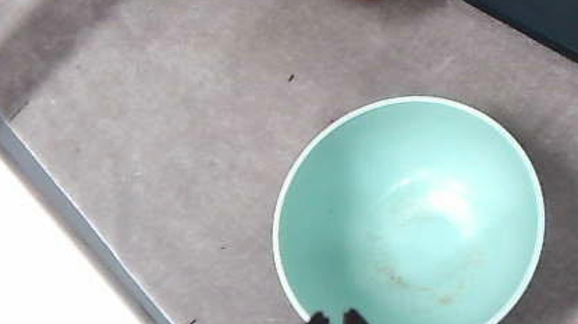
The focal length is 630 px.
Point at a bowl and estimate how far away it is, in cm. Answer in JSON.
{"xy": [410, 227], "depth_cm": 32.7}
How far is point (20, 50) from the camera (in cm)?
47.7
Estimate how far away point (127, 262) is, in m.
0.38
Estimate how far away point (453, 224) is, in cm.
31.9
